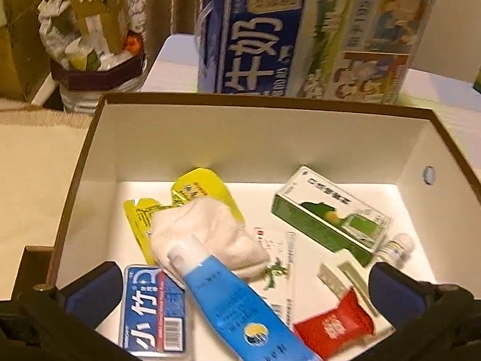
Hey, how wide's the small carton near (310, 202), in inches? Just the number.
2.4
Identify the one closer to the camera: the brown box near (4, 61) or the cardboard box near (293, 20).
cardboard box
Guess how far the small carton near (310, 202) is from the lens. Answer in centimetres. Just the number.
37.8
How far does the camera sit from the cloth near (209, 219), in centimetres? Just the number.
30.6
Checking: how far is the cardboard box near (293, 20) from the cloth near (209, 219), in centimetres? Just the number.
24.1
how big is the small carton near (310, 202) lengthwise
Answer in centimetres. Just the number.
11.5
